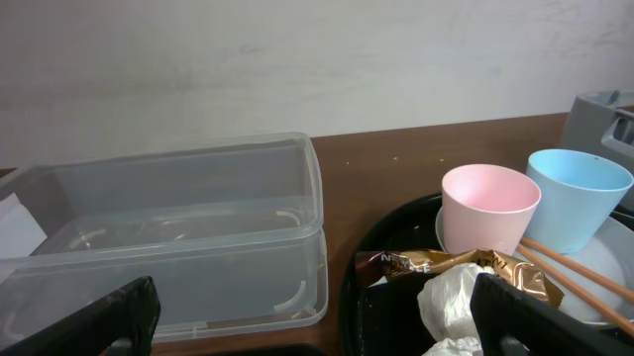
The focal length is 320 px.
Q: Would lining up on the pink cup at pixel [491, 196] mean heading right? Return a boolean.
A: true
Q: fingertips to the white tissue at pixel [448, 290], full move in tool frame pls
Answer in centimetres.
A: In the end effector's own frame, reaching the white tissue at pixel [448, 290] takes a move of 9.8 centimetres to the right, 10.8 centimetres down and 10.7 centimetres forward.
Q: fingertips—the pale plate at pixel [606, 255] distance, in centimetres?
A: The pale plate at pixel [606, 255] is 36.0 centimetres away.
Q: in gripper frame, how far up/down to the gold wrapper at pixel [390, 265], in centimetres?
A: In the tool frame, the vertical correction needed to align with the gold wrapper at pixel [390, 265] is 12.4 centimetres down.
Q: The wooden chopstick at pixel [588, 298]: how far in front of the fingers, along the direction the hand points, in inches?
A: 4.9 inches.
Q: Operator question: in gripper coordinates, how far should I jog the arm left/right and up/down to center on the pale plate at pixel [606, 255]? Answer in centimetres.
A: The in-plane displacement from the gripper axis to the pale plate at pixel [606, 255] amounts to 28.4 centimetres to the right and 13.3 centimetres down.
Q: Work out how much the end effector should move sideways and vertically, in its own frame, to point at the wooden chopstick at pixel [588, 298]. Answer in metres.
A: The in-plane displacement from the gripper axis to the wooden chopstick at pixel [588, 298] amounts to 0.226 metres to the right and 0.134 metres down.
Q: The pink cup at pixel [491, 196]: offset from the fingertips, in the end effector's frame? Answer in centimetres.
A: The TCP reaches the pink cup at pixel [491, 196] after a tool-frame translation of 16.7 centimetres to the right, 7.8 centimetres down and 19.7 centimetres forward.
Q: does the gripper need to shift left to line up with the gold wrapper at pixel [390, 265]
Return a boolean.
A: false
